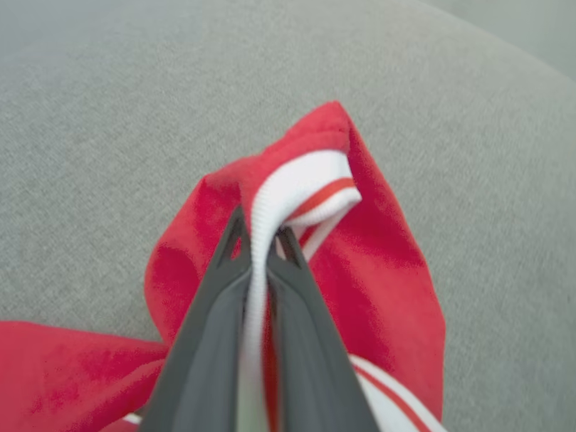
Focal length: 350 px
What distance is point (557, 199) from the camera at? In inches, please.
I'd say 10.9 inches.
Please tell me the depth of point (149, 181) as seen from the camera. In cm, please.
20.0 centimetres or so.
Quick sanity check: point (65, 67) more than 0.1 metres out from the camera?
yep
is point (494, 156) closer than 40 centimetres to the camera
yep
